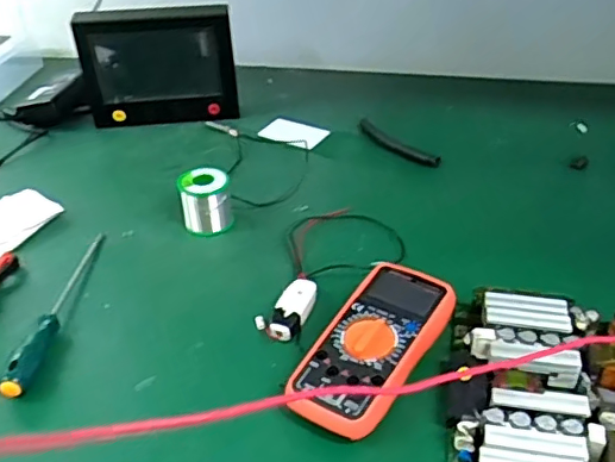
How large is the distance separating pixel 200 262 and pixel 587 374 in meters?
0.39

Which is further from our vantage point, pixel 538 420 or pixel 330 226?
pixel 330 226

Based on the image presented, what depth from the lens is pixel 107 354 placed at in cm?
59.6

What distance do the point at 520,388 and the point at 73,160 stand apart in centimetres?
62.5

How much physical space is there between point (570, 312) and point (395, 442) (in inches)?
7.87

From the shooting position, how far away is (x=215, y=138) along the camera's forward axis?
2.970 feet

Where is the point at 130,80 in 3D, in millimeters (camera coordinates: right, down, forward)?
(-280, -238, 1063)

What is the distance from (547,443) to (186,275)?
380 mm

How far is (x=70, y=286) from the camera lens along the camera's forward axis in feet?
2.19

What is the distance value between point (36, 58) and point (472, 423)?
0.94 m

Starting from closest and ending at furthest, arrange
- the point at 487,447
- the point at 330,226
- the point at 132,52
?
1. the point at 487,447
2. the point at 330,226
3. the point at 132,52

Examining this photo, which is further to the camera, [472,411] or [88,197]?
[88,197]

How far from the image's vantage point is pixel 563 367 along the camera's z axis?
0.52m

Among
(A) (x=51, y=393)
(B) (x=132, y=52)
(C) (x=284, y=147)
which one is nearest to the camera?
(A) (x=51, y=393)

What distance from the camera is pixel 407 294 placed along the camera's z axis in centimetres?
58.9

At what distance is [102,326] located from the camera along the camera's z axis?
62.2 centimetres

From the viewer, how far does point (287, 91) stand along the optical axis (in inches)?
41.64

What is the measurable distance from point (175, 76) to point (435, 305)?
1.941ft

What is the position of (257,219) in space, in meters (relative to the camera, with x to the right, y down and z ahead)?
(-0.056, -0.013, 0.746)

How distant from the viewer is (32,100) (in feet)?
3.04

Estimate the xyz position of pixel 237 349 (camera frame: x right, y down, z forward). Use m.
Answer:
(-0.062, 0.105, 0.589)

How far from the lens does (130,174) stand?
2.732 feet

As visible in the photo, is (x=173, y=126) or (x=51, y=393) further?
(x=173, y=126)
